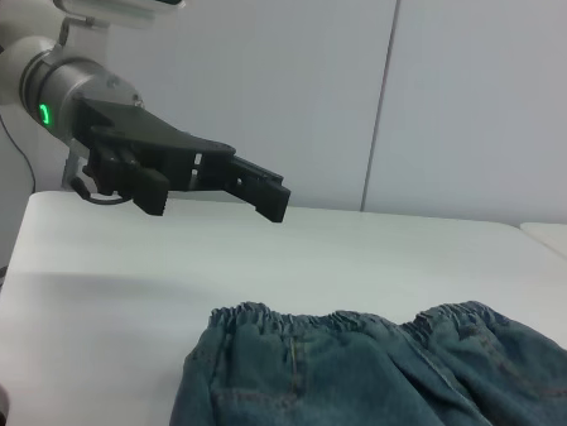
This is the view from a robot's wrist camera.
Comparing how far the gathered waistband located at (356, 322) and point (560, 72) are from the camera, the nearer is the gathered waistband located at (356, 322).
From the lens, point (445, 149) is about 0.927 m away.
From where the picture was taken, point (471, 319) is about 0.579 m away.
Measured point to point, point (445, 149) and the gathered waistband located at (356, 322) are 0.420 m apart.
